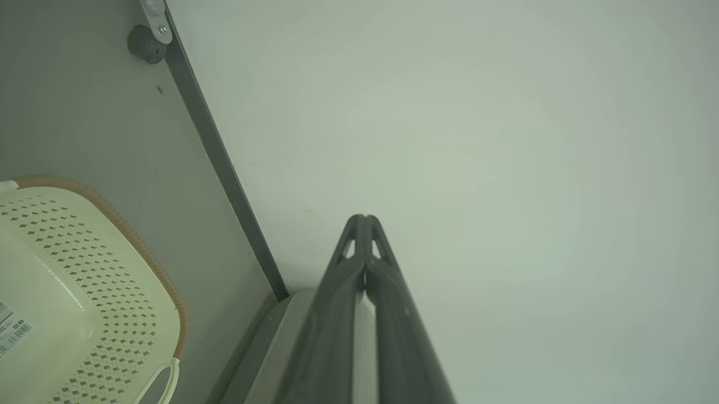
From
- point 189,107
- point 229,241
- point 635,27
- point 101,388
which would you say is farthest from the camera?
point 229,241

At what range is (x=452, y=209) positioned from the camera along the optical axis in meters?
0.660

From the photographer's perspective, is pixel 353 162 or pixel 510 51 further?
pixel 353 162

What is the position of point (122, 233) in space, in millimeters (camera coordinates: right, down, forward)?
(-308, 24, 343)

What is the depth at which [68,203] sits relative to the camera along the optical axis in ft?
1.012

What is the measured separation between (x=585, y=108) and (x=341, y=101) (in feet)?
1.546

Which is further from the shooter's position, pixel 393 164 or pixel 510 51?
pixel 393 164

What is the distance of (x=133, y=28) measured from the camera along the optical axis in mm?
492

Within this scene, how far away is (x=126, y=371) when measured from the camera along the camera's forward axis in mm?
360

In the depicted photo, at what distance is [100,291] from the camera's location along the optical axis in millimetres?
397

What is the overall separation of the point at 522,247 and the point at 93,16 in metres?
0.990

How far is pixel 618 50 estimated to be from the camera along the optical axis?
442 mm

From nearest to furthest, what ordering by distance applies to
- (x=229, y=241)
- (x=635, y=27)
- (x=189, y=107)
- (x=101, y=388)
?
(x=101, y=388) < (x=635, y=27) < (x=189, y=107) < (x=229, y=241)

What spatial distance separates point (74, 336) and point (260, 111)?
51.2 cm

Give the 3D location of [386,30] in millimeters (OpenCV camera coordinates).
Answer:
(49, -339, 494)

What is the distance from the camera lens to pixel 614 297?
693 mm

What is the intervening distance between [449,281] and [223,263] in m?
0.615

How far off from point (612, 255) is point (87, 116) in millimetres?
1098

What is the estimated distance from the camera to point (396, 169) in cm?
63.1

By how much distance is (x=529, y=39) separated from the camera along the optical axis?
464mm

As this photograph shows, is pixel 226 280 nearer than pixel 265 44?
No

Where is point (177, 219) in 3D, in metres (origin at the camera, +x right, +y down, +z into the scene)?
(-0.391, 0.011, 0.577)

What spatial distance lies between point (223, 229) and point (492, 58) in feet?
2.343
